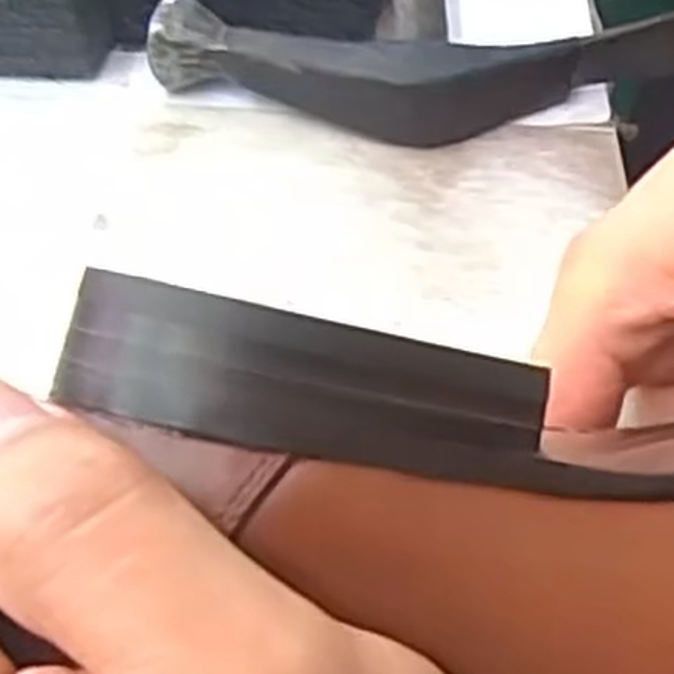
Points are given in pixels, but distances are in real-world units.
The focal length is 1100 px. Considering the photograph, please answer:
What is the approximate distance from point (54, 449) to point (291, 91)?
22.1 cm

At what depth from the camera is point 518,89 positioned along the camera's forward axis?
0.340 m

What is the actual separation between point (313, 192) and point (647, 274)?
0.425 feet

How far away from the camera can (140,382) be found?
0.157 metres

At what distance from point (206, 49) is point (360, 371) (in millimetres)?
213

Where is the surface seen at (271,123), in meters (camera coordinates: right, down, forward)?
(-0.020, -0.068, 0.352)

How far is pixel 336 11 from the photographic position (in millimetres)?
360

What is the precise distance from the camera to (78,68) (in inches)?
14.33

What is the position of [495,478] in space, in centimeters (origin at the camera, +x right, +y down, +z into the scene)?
(2.3, 2.1, 16.0)

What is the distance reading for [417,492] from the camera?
15.8 centimetres

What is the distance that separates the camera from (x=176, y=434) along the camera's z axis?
15.6 cm

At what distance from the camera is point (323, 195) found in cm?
32.8

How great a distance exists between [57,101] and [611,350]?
211 millimetres

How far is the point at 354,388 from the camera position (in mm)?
157

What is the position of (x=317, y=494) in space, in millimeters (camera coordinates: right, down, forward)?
(-2, 22, 156)

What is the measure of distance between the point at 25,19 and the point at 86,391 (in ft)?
0.742

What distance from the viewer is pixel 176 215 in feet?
1.068
